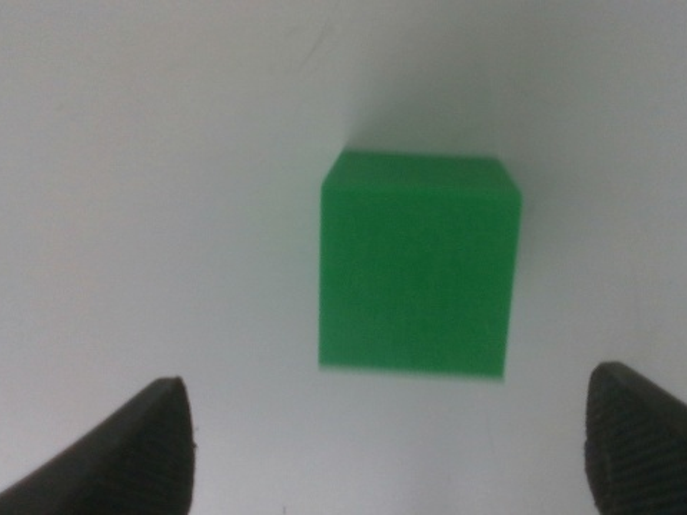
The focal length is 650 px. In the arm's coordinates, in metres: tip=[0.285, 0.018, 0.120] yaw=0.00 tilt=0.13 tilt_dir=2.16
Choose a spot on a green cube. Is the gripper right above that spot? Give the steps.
Green cube: at (420, 209)
Going straight down, the gripper lands at: (406, 328)
Gap right in the image ≈ 0.005 m
Gap up in the image ≈ 0.030 m
Image right, in the arm's axes = (cos(yaw), sin(yaw)) = (cos(0.00), sin(0.00)) = (1.000, 0.000)
Image up, in the arm's axes = (-sin(yaw), cos(yaw)) = (0.000, 1.000)
Move = gap right * image right + gap up * image up = 0.005 * (1.000, 0.000) + 0.030 * (0.000, 1.000) = (0.005, 0.030) m
Target = tip + move = (0.285, 0.018) + (0.005, 0.030) = (0.290, 0.048) m
Length of the move = sqrt(0.005^2 + 0.030^2) = 0.030 m
Lined up (within 0.02 m)? 0.030 >= 0.02, so no
